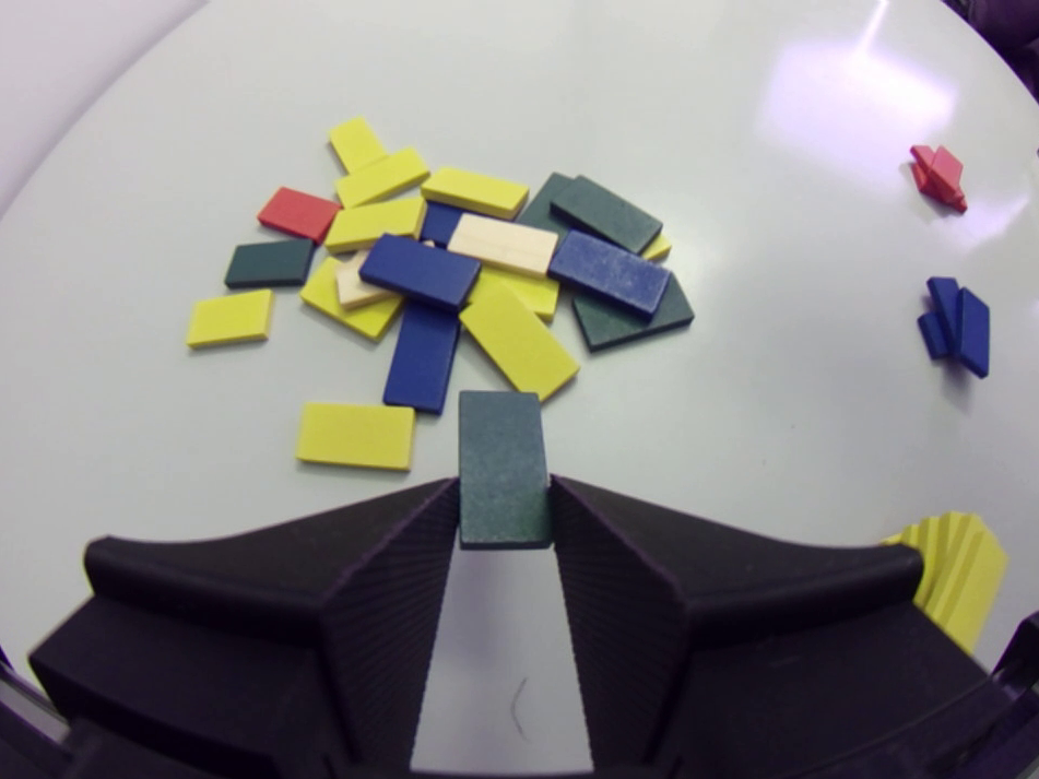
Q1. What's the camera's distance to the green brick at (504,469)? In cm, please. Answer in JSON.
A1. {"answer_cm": 12.9}

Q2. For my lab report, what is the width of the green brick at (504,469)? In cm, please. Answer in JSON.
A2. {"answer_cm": 2.3}

